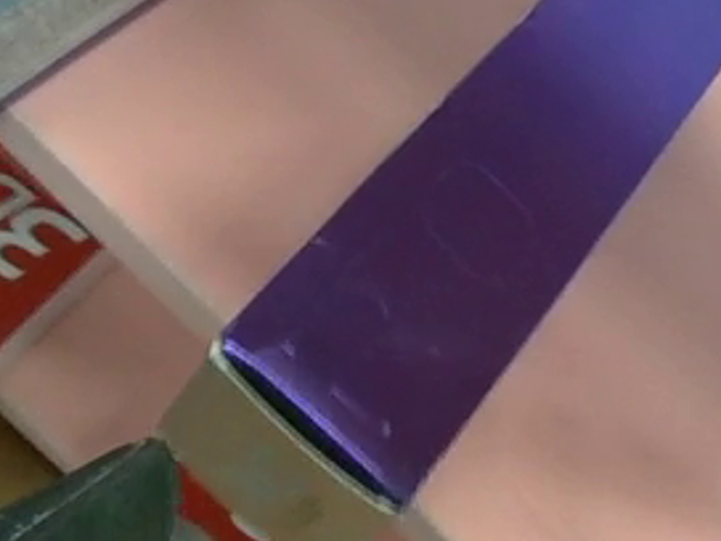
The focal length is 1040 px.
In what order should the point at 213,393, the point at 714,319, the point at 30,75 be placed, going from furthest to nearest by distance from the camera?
the point at 714,319, the point at 30,75, the point at 213,393

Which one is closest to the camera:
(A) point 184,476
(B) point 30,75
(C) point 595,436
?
(B) point 30,75

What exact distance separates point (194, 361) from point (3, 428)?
0.221 feet

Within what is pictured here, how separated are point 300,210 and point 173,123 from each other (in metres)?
0.031

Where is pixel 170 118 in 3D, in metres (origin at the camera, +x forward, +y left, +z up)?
(0.222, 0.038, 0.031)

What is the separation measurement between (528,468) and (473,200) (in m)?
0.069

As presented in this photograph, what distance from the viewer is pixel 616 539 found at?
0.225 metres

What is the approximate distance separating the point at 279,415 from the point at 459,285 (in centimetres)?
3.9

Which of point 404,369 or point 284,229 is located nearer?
point 404,369

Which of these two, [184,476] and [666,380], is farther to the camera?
[184,476]

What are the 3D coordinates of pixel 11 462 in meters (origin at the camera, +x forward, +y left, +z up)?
(0.373, 0.118, -0.066)

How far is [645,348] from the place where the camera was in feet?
0.815

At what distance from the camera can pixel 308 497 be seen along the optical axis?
0.561 ft

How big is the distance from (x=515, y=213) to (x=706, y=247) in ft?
0.339

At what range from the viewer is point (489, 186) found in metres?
0.189

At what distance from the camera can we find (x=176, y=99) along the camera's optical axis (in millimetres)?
224

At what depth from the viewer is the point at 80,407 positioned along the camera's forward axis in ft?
1.193

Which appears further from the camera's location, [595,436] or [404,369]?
[595,436]

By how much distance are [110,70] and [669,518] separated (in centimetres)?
15.7

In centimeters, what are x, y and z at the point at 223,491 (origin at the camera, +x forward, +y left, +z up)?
(19.0, 2.4, -4.0)

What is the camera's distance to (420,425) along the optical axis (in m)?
0.166

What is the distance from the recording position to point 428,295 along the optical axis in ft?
0.576

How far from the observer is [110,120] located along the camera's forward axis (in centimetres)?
21.7
